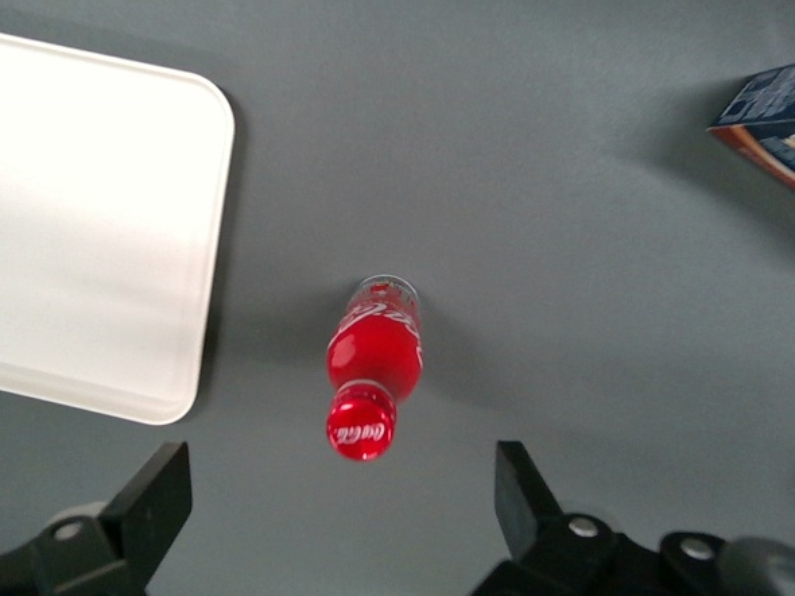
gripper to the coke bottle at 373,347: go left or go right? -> right
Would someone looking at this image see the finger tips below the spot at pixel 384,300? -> yes
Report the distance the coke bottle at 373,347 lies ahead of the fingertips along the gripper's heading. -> approx. 4.1 inches
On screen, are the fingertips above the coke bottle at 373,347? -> no
